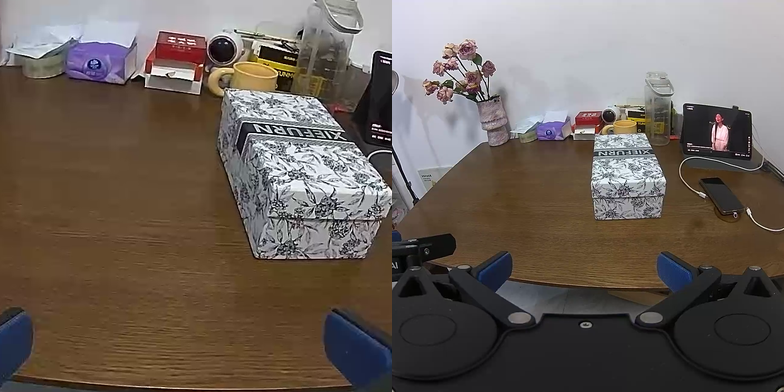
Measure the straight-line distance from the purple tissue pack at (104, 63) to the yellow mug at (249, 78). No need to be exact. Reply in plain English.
26 centimeters or so.
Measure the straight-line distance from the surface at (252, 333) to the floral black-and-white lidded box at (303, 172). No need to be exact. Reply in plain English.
17 centimeters or so.
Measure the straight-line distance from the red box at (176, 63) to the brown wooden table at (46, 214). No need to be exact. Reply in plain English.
43 centimeters or so.
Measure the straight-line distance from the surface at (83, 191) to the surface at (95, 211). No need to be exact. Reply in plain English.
4 centimeters or so.
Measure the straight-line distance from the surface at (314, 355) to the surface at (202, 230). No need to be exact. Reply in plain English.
19 centimeters or so.
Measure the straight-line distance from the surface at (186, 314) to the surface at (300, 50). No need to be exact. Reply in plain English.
58 centimeters or so.
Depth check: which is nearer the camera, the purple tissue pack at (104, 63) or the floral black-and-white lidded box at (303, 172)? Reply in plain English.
That's the floral black-and-white lidded box.
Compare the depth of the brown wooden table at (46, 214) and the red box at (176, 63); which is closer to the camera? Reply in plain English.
I'd say the brown wooden table.
